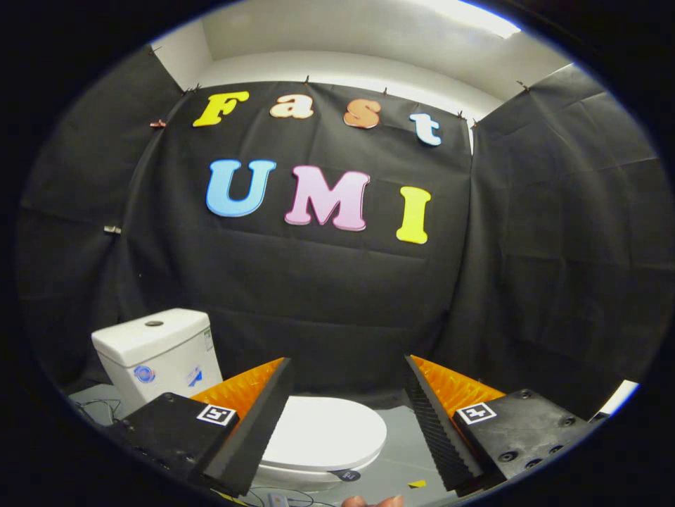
- the depth at the surface at (363, 390)?
- I'd say 38.8 inches.
- the depth at the surface at (399, 337)?
- I'd say 39.7 inches.
- the depth at the surface at (477, 112)?
- I'd say 48.4 inches.
- the depth at the surface at (361, 111)?
- I'd say 42.1 inches.
